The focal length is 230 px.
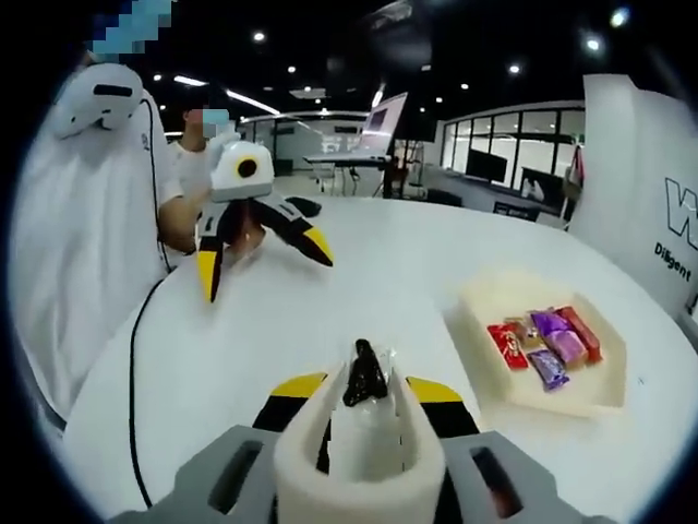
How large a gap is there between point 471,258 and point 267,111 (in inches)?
240.94

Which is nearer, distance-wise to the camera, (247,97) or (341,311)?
(341,311)

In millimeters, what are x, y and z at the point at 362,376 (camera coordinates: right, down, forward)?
(0, 68, 143)

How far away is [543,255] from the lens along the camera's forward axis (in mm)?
409

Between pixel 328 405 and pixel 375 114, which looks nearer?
pixel 328 405

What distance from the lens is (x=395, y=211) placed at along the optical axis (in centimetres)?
57.2

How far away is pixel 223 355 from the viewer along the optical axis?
15.1cm

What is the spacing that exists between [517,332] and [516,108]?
523.3 centimetres

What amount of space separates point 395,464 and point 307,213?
0.46m

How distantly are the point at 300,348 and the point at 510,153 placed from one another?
512.3cm

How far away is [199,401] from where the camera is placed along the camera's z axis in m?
0.11

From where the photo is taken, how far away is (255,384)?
5.28 inches

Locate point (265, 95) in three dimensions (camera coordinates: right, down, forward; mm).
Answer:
(-2330, -4258, 3951)

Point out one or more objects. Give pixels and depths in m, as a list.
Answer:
- container (546,360): 0.138 m

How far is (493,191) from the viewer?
1.87 metres

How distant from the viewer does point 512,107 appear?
9.947ft

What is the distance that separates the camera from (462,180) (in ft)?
8.43

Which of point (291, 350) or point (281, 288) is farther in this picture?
point (281, 288)
